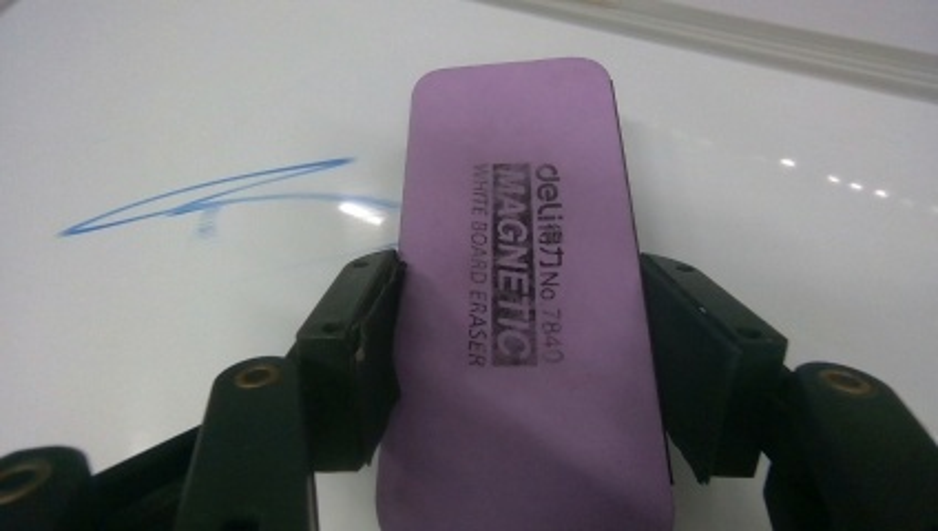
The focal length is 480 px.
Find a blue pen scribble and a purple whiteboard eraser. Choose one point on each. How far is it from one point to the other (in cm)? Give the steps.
Blue pen scribble: pixel (204, 204), depth: about 15.2 cm
Purple whiteboard eraser: pixel (523, 445), depth: about 7.7 cm
Gap in the image plane: about 10.4 cm
Depth gap = 15.2 - 7.7 = 7.5 cm
Straight-line distance = sqrt(gap in the image plane^2 + depth gap^2) = sqrt(10.4^2 + 7.5^2) = 12.8 cm
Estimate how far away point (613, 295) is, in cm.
8.3
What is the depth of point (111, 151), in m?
0.166
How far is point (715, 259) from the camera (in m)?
0.124
